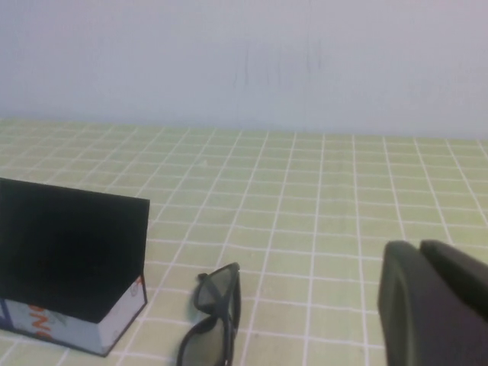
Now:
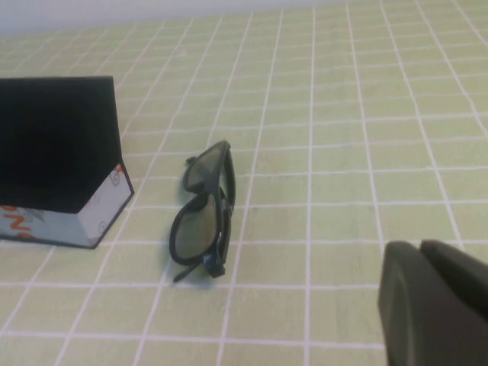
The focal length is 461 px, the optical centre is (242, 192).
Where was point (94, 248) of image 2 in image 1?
[105, 356]
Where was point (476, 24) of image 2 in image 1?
[468, 174]
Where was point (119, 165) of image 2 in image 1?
[139, 277]
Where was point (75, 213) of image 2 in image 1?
[96, 323]
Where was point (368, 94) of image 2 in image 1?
[366, 231]
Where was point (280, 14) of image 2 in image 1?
[293, 138]
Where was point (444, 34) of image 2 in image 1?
[437, 181]
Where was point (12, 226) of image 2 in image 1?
[34, 324]
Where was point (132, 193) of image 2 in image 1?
[145, 302]
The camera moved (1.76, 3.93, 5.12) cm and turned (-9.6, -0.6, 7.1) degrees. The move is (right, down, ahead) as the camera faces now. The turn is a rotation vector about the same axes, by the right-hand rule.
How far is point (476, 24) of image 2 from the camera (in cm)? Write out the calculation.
In image 1: (468, 174)
Lens distortion: small
Corrected for the turn = (468, 174) rotated by (9.6, 0.6, -7.1) degrees = (471, 66)
Parallax in y = 66 − 24 = 42 px
Pixels from centre = 66 − 192 = -126 px
Depth = (focal length × move down − pixels from centre × move ahead) / parallax = (461 × 3.93 − (-126) × 5.12) / 42 = (1811.73 − (-645.12)) / 42 = 2456.85 / 42 = 58.5 cm
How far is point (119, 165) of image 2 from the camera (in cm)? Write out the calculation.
In image 1: (139, 277)
Lens distortion: small
Corrected for the turn = (139, 277) rotated by (9.6, 0.6, -7.1) degrees = (152, 210)
Parallax in y = 210 − 165 = 45 px
Pixels from centre = 210 − 192 = 18 px
Depth = (focal length × move down − pixels from centre × move ahead) / parallax = (461 × 3.93 − 18 × 5.12) / 45 = (1811.73 − 92.16) / 45 = 1719.57 / 45 = 38.2 cm
